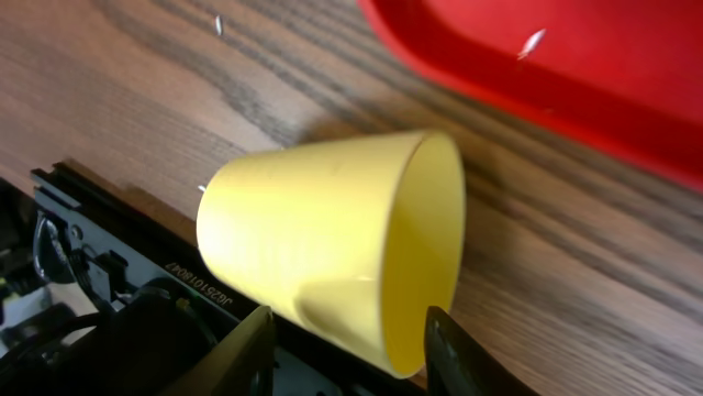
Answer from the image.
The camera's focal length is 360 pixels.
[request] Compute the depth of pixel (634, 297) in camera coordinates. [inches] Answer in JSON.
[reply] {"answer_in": 5.0}
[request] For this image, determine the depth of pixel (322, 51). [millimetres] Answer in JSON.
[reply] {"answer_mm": 139}
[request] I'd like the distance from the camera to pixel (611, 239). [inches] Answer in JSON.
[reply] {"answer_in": 4.9}
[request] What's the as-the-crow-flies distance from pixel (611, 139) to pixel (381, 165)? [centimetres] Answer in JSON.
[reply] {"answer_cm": 6.7}
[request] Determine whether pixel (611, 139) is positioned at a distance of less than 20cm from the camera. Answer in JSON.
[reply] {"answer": true}
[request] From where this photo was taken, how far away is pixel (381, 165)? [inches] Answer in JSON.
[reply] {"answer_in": 3.7}
